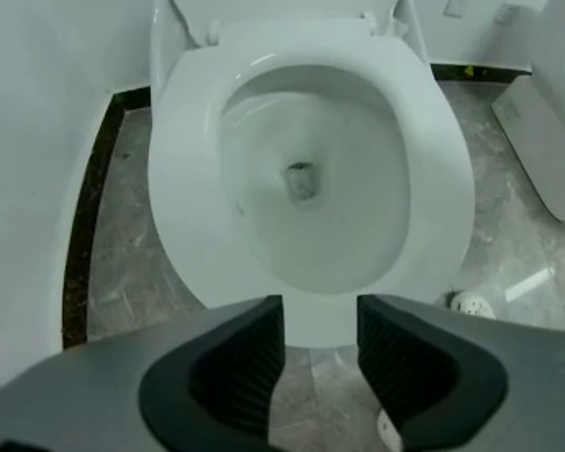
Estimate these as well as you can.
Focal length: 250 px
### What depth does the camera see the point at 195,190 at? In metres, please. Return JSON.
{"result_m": 0.244}

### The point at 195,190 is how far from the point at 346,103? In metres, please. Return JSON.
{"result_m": 0.292}

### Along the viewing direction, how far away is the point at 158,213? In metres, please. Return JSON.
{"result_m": 0.238}

